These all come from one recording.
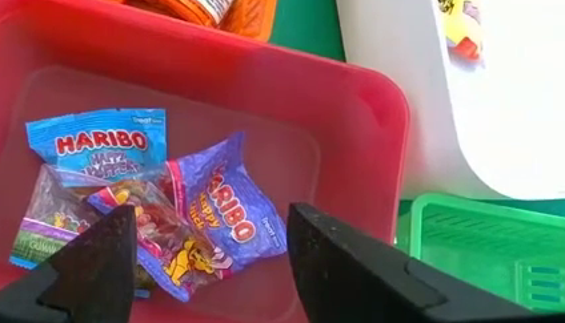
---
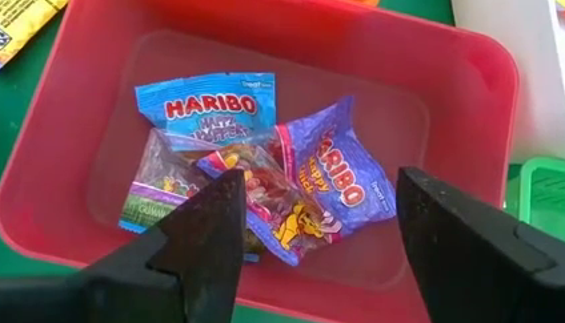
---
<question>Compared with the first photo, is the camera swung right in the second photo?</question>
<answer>no</answer>
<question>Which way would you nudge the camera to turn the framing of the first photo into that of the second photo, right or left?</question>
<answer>left</answer>
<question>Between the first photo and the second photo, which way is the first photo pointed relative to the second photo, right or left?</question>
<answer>right</answer>
